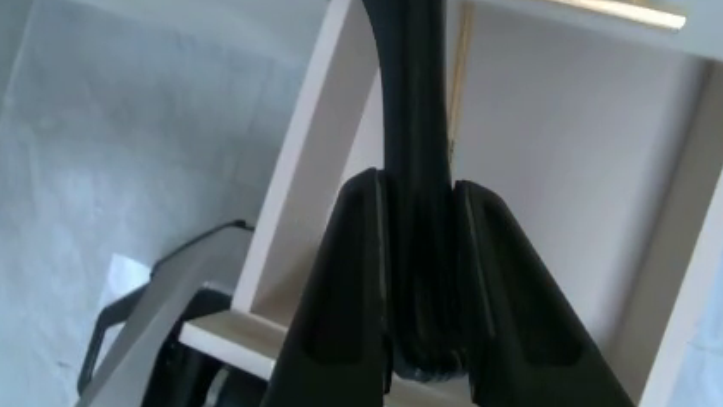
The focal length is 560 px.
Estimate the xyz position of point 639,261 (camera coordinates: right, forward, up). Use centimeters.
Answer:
(25.0, 49.3, -5.3)

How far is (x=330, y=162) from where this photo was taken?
53.7 centimetres

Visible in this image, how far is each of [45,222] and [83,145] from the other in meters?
0.183

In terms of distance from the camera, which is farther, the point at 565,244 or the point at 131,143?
the point at 131,143

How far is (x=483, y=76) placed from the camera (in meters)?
0.539

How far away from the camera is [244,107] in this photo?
1007 millimetres

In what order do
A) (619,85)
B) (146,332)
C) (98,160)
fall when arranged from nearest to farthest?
(619,85), (146,332), (98,160)

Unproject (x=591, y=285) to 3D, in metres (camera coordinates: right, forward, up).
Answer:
(0.214, 0.511, -0.077)

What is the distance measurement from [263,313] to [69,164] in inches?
32.17

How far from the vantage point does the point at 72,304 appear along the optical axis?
113.9 cm

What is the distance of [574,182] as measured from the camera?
1.699ft

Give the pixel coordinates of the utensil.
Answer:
(413,57)

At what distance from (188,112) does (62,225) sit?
1.191 feet

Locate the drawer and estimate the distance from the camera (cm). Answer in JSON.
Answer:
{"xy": [586, 160], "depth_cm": 51.6}

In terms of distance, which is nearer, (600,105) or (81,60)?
(600,105)

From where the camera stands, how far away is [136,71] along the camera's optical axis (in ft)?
3.511

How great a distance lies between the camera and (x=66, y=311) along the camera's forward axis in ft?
3.757

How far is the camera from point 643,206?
19.80 inches

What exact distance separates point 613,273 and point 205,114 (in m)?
0.769
